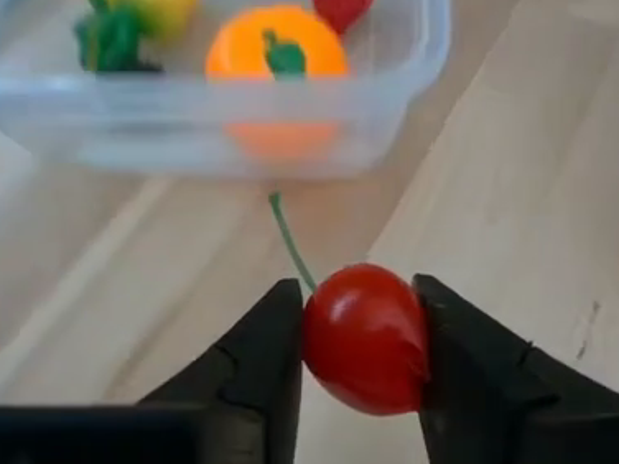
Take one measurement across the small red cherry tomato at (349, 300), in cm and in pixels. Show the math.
True span ≈ 1.9 cm
Edge pixels: (305, 310), (413, 288)
Span in the image = sqrt((413 - 305)^2 + (310 - 288)^2) = 110 px
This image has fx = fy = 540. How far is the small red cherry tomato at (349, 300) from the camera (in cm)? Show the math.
Distance from the camera = focal length * true span / span in the image = 540 * 1.9 / 110 = 9.3 cm
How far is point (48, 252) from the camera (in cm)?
20.0
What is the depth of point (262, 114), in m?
0.144
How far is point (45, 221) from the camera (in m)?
0.207
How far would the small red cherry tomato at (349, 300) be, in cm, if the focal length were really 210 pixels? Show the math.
Distance from the camera = focal length * true span / span in the image = 210 * 1.9 / 110 = 3.6 cm
